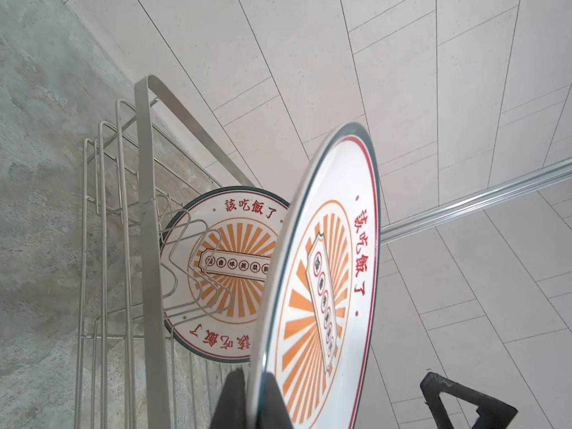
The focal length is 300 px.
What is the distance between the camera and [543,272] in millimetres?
787

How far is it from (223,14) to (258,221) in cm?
30.2

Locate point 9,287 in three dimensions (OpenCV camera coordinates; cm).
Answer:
(-19.0, 4.7, 18.4)

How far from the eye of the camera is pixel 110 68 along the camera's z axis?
1.284ft

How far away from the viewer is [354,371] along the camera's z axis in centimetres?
21.9

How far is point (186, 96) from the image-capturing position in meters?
0.51

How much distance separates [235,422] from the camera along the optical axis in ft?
0.23

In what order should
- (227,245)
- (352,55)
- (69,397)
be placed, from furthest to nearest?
1. (352,55)
2. (227,245)
3. (69,397)

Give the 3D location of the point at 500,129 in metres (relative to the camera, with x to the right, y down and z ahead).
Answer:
(0.462, -0.176, 0.734)

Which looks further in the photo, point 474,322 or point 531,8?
point 474,322

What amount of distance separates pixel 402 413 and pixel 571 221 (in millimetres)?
585

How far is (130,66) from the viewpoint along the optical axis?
45.0cm

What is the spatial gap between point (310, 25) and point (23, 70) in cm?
38.9

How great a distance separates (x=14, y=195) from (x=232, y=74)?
38.0cm

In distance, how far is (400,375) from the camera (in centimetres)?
76.6

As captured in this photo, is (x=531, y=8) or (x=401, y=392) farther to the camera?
(x=401, y=392)

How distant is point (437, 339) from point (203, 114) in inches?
28.37

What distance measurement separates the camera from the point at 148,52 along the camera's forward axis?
443 millimetres

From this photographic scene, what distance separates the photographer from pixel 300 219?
9.0 centimetres

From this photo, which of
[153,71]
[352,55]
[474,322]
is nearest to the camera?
[153,71]

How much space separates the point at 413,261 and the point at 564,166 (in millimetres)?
413

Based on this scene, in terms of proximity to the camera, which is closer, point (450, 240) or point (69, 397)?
point (69, 397)

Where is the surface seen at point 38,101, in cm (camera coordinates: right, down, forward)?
(-23.6, -10.1, 25.7)
